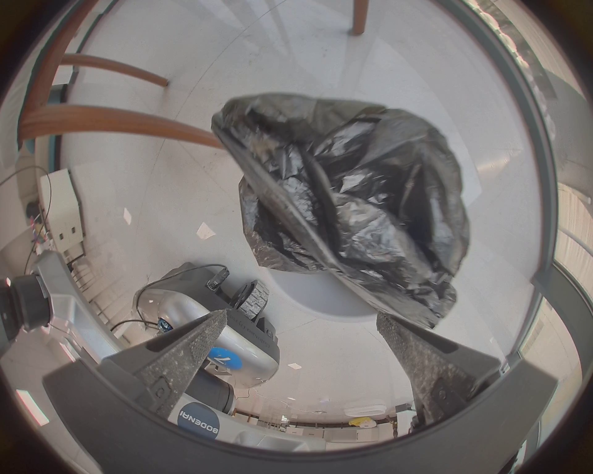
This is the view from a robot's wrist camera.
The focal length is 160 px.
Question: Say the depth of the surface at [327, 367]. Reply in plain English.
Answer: Roughly 721 millimetres.

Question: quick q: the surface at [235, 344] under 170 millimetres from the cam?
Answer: No.

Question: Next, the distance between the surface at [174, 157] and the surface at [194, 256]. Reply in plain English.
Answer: About 355 millimetres, straight-line.

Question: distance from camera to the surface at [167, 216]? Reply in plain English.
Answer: 494 millimetres.

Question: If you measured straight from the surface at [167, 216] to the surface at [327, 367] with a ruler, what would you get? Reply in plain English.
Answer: Roughly 1046 millimetres.

